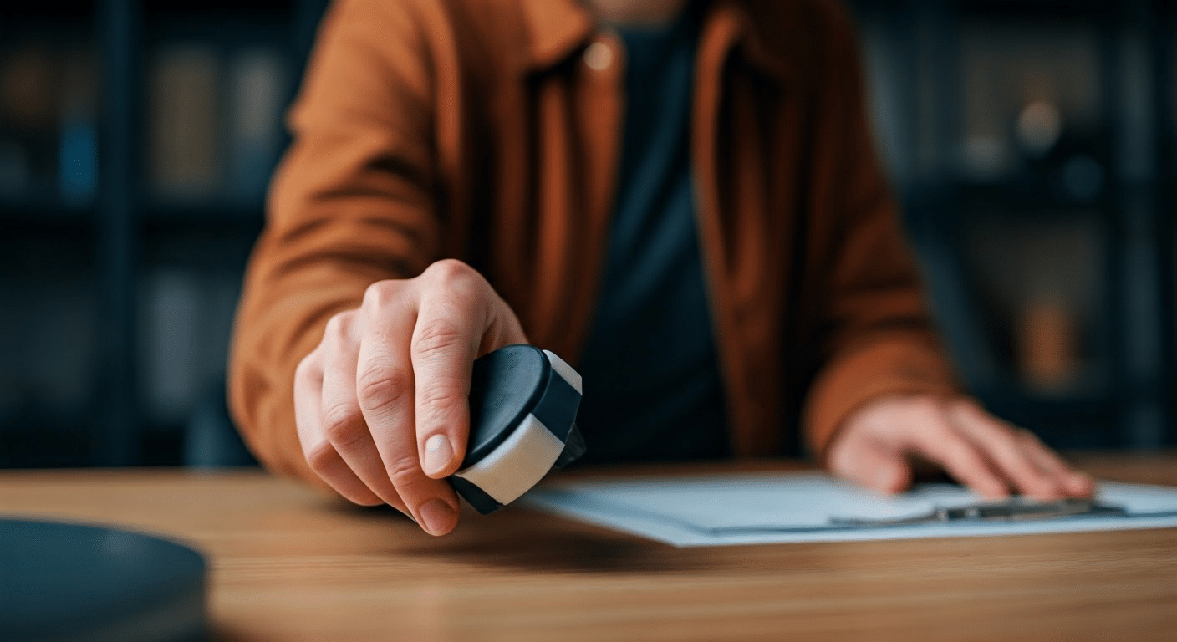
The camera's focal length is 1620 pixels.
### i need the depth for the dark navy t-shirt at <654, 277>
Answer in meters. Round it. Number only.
1.08

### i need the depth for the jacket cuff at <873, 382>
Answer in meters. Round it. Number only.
0.89

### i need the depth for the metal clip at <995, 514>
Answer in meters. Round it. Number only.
0.67

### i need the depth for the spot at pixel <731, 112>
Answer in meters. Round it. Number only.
1.07

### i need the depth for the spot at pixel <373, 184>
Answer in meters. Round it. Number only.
0.90

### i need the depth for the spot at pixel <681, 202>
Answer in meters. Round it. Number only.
1.09

